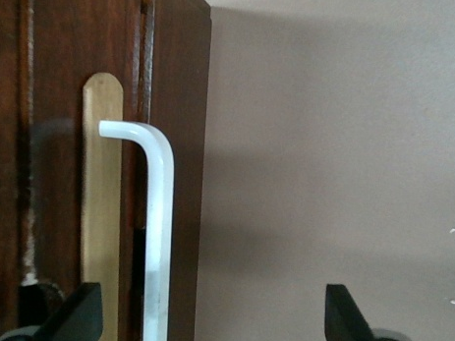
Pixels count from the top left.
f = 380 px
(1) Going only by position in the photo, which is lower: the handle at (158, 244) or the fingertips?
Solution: the fingertips
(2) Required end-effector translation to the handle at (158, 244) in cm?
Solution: 2.4 left, 2.5 up and 0.5 forward
